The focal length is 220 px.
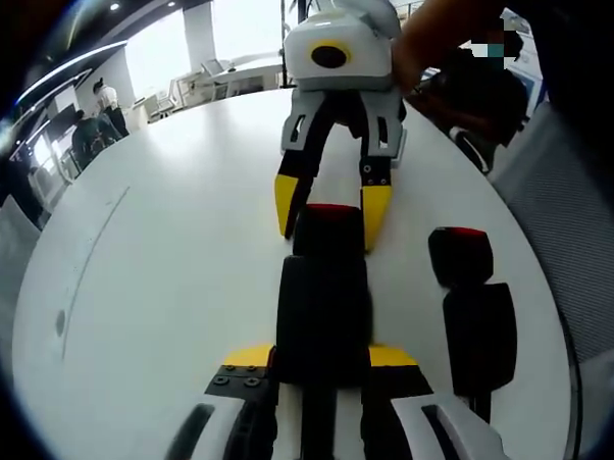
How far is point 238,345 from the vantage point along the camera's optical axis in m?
0.122

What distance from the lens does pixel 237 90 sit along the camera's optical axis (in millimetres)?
1807

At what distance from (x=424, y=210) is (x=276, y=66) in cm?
177.0

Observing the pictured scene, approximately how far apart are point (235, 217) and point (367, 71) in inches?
6.62

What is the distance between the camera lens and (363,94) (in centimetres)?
14.6

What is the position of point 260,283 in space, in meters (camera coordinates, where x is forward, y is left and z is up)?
(0.152, 0.034, -0.038)

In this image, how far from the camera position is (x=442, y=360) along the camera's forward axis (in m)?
0.103

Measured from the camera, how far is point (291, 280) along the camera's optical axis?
0.123 m

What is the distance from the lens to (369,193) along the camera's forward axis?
0.145m

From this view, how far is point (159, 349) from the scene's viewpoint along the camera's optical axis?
11.7 centimetres

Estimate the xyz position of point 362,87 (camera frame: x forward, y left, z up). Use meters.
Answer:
(0.140, -0.042, 0.114)

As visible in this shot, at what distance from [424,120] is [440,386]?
455 mm

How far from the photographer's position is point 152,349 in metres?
0.116

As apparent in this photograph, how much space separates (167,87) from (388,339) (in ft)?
14.915

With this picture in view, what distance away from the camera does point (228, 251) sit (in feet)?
0.564

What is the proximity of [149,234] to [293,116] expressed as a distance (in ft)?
0.627

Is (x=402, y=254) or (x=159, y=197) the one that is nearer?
(x=402, y=254)

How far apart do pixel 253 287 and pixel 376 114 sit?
0.525 ft

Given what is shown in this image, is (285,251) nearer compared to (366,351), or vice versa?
(366,351)

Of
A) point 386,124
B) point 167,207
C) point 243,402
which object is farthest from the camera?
point 167,207

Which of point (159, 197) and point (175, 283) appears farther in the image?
point (159, 197)

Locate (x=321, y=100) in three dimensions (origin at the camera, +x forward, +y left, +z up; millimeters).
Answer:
(159, -11, 110)

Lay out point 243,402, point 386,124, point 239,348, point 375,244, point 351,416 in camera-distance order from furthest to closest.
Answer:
1. point 375,244
2. point 386,124
3. point 239,348
4. point 351,416
5. point 243,402
